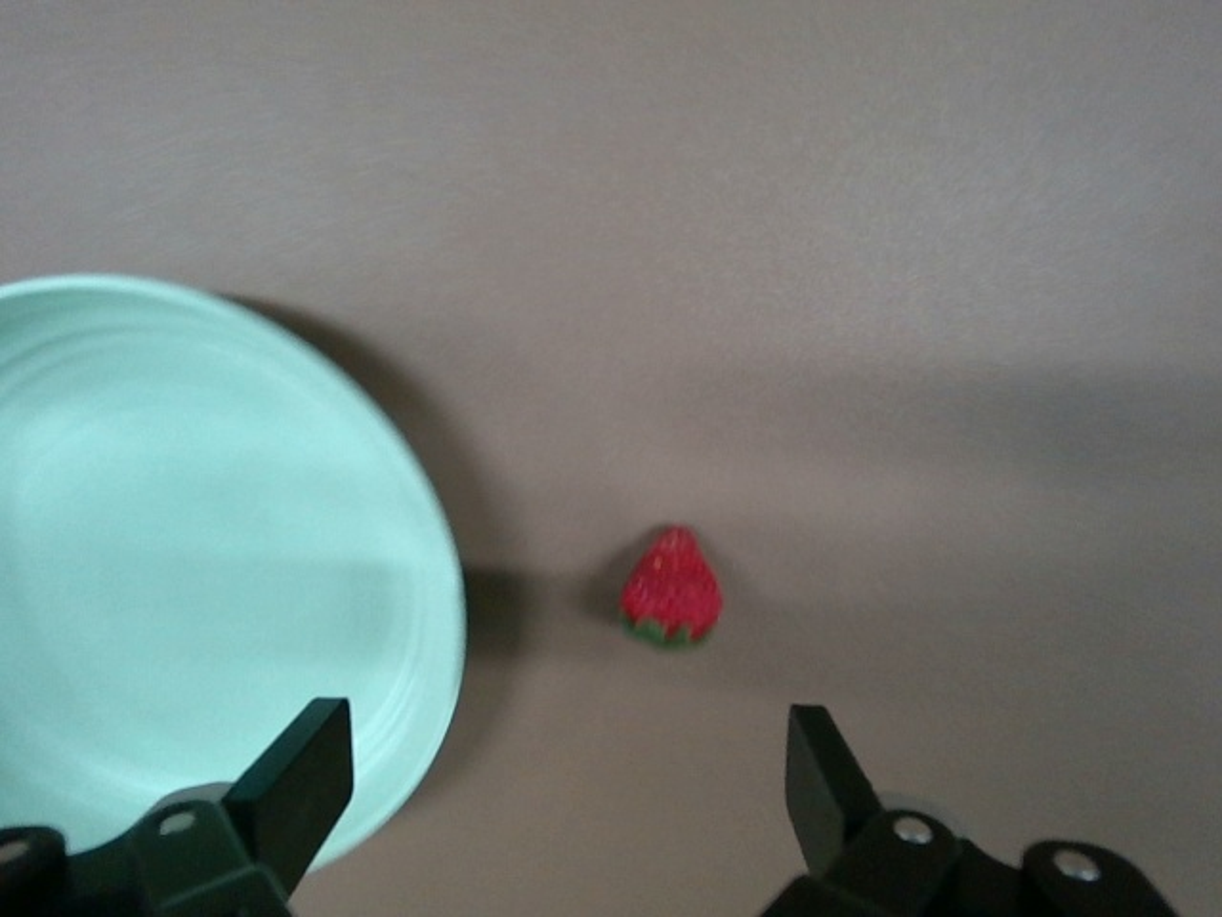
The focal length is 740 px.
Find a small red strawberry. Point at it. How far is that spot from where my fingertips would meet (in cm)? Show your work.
Where the fingertips would meet: pixel (570, 746), depth ≈ 16.4 cm
Small red strawberry: pixel (673, 593), depth ≈ 22.3 cm
Ahead = object depth - fingertip depth = 22.3 - 16.4 = 5.9 cm
Right of the fingertips ≈ 2.7 cm
Down from the fingertips ≈ -2.4 cm
Distance = √(ahead² + right² + down²) = √(5.9² + 2.7² + (-2.4)²) = 6.9 cm
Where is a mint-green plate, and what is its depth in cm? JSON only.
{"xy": [226, 545], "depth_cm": 23.9}
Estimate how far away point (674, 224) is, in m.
0.22
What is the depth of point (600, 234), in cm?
22.1
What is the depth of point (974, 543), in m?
0.24
